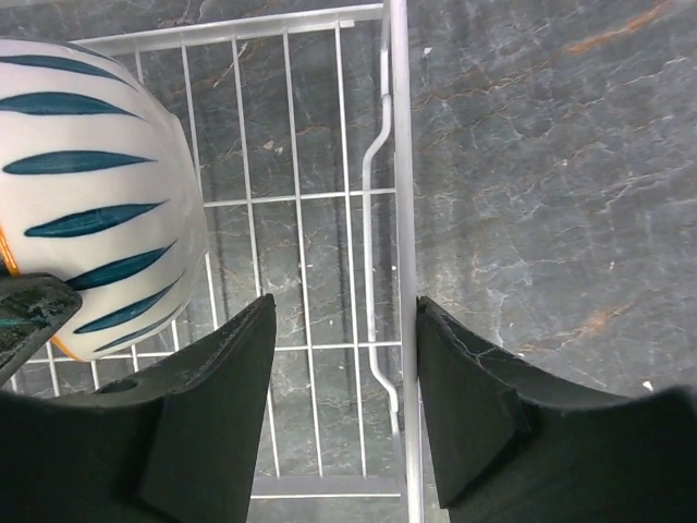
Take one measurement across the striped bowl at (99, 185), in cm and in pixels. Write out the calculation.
Physical span: about 9.5 cm
Opposite edges: (104, 56), (104, 355)
Apparent span = 355 - 56 = 299 px
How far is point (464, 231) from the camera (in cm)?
26.9
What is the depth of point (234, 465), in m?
0.10
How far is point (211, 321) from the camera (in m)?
0.29
